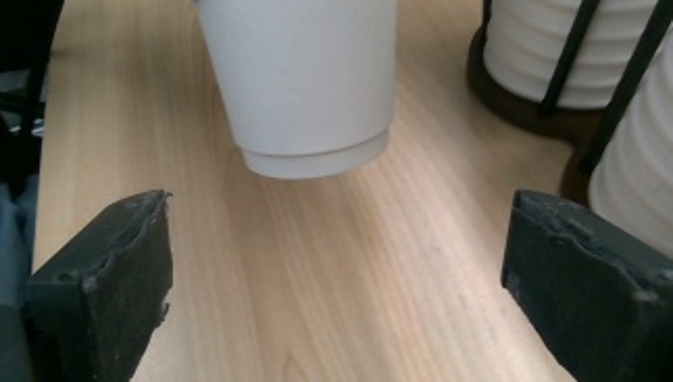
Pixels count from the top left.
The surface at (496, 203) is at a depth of 0.229 m.
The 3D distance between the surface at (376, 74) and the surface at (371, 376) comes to 0.123 m.
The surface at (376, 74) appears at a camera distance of 0.156 m.
